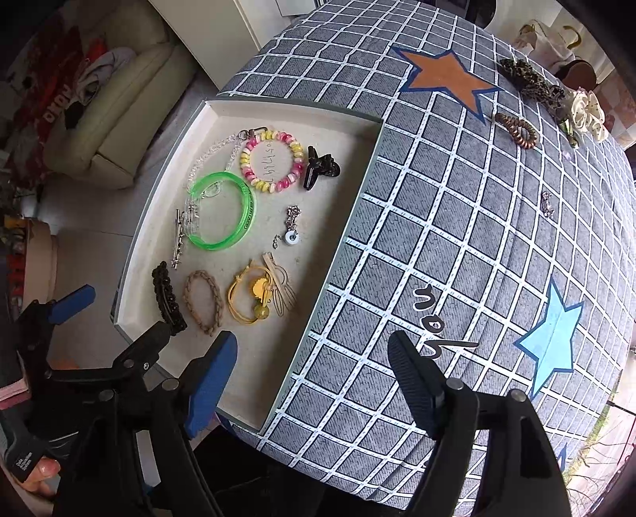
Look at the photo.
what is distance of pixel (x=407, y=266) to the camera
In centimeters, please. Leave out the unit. 19.8
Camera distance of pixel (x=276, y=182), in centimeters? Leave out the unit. 22.0
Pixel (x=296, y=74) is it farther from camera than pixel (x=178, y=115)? No
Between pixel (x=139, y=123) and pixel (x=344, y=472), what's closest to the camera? pixel (x=344, y=472)
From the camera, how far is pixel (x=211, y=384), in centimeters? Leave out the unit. 8.4
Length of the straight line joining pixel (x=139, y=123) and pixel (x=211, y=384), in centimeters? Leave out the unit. 108.4
